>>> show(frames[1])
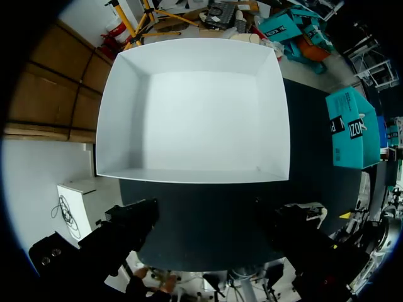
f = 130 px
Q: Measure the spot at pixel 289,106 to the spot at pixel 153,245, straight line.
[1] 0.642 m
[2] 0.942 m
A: 1
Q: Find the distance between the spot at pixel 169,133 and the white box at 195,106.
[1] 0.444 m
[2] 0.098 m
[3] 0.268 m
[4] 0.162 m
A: 2
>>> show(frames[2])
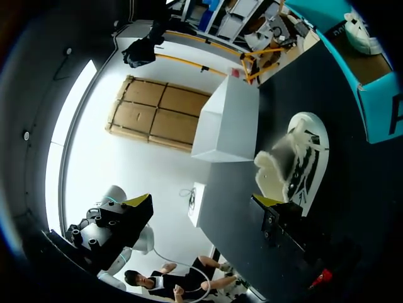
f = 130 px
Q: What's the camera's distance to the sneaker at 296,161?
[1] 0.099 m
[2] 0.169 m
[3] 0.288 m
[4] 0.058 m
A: 2
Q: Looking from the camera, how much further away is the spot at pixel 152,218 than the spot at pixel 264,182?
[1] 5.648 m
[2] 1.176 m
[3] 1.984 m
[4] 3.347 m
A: 2
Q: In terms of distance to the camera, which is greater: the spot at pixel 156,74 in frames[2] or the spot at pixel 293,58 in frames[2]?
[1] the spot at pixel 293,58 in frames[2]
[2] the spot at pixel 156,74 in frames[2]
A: 2
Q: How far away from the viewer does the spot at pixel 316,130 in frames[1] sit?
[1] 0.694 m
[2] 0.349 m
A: 2
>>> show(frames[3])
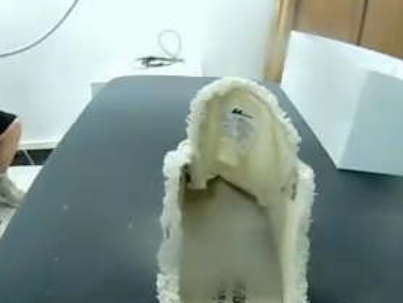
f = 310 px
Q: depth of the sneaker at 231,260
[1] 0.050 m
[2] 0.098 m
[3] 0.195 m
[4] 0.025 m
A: 3
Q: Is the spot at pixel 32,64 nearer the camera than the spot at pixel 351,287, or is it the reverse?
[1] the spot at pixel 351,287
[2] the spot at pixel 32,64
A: 1
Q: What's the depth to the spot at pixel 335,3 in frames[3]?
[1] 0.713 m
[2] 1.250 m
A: 2
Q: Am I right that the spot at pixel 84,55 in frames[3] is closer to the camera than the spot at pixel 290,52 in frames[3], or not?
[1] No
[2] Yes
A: 1
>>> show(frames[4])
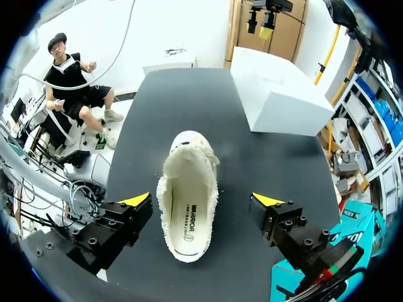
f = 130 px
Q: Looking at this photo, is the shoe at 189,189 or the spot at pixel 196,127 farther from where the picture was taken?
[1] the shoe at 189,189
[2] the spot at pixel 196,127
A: 2
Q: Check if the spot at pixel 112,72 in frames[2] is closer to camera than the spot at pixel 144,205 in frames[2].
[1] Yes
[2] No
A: 2
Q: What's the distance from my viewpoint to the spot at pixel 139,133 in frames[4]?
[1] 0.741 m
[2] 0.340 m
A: 2
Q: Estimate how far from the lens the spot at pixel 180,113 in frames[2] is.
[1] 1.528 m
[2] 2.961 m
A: 1
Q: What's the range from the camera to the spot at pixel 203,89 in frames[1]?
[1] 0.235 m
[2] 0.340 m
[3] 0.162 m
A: 2
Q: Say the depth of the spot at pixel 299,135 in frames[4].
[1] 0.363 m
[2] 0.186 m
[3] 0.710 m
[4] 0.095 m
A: 1
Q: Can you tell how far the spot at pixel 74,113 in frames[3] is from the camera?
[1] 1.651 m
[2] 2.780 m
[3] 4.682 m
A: 1
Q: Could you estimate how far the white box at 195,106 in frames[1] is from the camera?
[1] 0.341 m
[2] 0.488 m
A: 1
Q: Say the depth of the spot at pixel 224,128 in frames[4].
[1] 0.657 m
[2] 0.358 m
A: 2
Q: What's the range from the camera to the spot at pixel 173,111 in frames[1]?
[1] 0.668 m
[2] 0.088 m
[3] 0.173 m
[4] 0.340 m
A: 4
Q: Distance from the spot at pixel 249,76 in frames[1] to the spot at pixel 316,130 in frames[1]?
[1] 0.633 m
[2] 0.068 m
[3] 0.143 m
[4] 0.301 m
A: 4
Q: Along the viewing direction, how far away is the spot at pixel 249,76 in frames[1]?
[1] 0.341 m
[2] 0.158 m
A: 1
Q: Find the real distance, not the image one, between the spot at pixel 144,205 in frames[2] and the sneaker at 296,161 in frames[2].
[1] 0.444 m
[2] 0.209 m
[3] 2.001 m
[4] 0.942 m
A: 2
